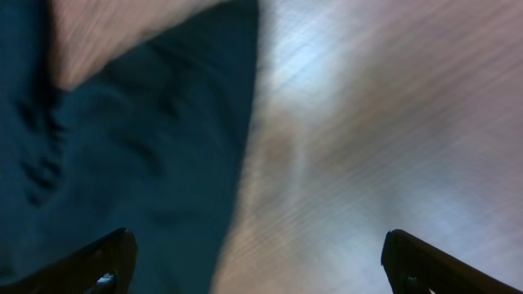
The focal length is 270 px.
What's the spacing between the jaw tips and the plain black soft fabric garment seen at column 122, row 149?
172 mm
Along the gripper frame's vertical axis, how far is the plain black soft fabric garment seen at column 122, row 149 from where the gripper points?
23 mm down
